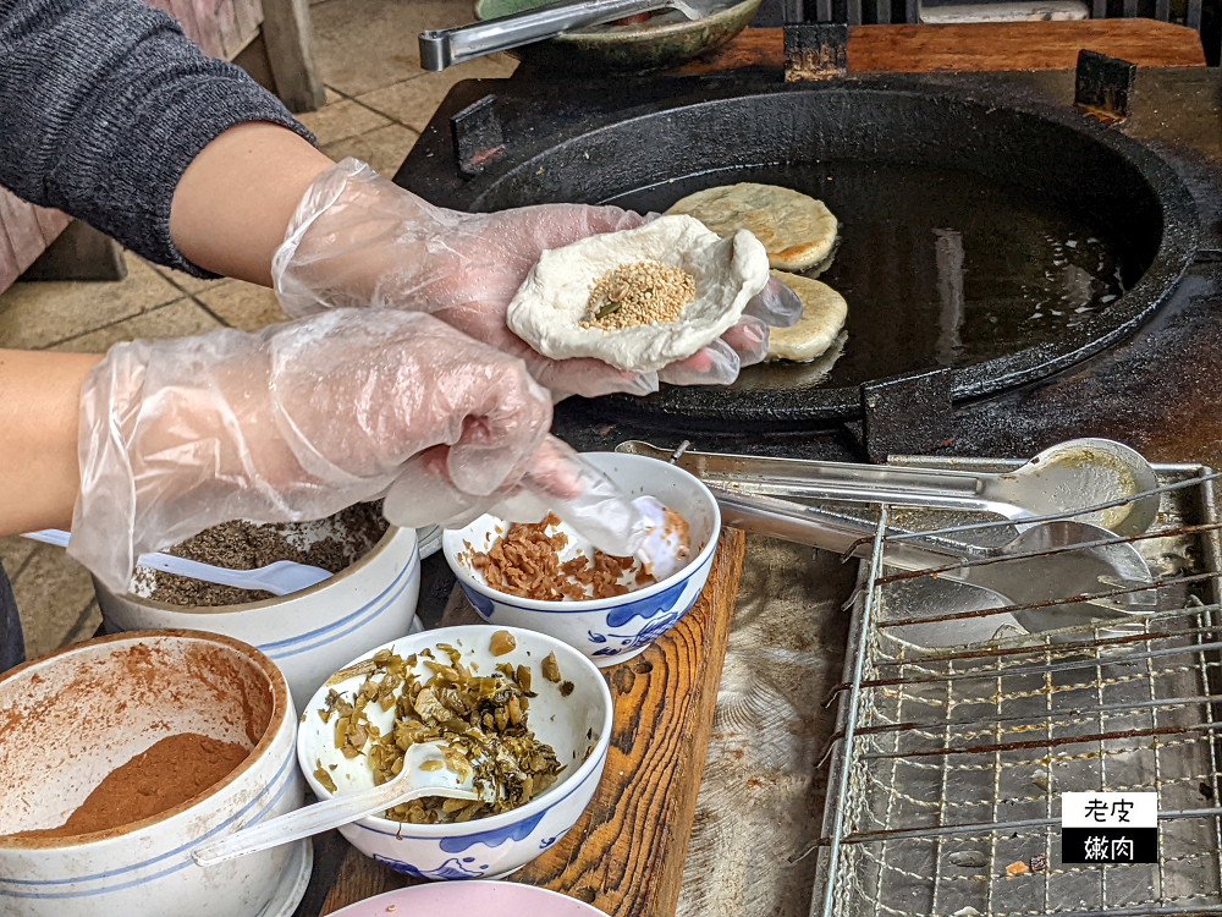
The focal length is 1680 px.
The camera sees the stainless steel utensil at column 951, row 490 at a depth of 75.9 cm.
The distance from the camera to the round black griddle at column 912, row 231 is 109.3 cm.
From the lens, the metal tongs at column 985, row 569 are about 72.0 cm away.
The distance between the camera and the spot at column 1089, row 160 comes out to 106.0 cm.
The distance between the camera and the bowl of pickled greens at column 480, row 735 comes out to 67.5 cm.
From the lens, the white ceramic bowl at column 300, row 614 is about 68.3 cm away.
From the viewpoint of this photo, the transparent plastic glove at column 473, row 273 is 78.5 cm away.
